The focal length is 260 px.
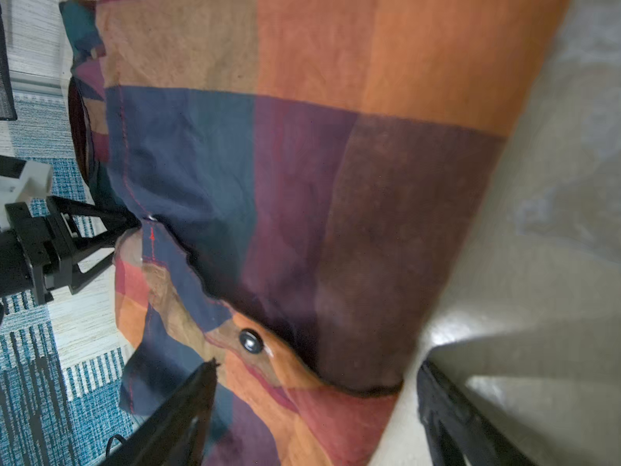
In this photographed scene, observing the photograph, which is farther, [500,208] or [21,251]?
[21,251]

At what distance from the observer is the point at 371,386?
10.6cm

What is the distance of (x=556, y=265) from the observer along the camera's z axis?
0.066 metres

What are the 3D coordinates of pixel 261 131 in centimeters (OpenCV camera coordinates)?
(-1.9, -3.8, 10.4)

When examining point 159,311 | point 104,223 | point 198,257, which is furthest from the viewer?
point 104,223

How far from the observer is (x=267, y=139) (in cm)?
10.3

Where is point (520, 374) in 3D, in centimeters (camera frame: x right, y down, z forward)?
(6.2, 3.9, 7.6)

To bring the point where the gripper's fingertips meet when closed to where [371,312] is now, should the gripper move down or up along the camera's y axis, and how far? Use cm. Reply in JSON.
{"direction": "up", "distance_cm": 2.1}

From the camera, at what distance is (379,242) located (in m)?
0.090

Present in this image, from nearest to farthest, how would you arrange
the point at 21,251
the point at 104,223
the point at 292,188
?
the point at 292,188
the point at 21,251
the point at 104,223

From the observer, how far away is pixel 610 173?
0.056m

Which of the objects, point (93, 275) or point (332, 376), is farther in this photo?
point (93, 275)

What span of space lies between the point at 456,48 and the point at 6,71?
65.0 centimetres

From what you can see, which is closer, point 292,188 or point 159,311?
point 292,188

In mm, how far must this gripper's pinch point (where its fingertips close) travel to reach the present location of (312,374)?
15

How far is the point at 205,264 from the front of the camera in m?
0.155

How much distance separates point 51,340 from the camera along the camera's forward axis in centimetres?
60.7

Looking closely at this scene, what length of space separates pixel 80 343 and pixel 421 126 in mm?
858

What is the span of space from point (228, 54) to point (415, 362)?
0.446ft

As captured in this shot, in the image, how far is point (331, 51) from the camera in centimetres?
7.8

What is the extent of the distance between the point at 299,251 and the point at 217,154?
0.060 metres

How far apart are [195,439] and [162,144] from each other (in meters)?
0.137

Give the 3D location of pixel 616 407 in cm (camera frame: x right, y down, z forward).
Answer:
(7.5, 4.0, 6.3)

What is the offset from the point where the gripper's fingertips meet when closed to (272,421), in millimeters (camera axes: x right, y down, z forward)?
(-20, 42, 42)

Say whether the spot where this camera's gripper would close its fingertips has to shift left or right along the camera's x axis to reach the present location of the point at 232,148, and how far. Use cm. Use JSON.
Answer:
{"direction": "left", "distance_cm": 3.6}

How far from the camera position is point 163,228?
16.6 cm

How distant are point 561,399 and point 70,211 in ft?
1.244
